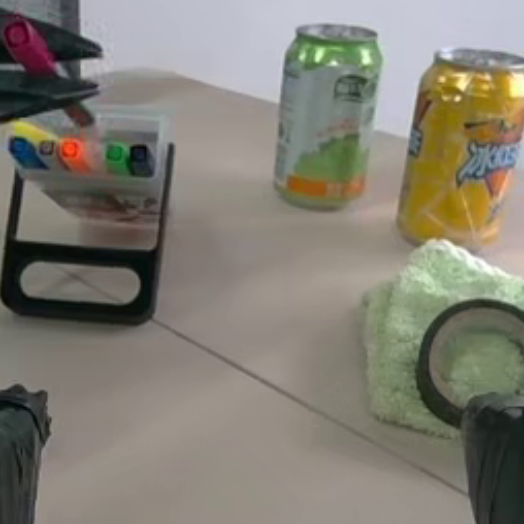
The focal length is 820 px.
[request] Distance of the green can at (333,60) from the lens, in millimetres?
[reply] 489mm.
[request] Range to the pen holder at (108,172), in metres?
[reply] 0.372m.
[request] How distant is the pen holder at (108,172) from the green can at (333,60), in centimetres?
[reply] 19.5cm.
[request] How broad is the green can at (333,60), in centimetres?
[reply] 5.7cm.
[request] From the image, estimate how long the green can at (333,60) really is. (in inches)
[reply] 4.4in.
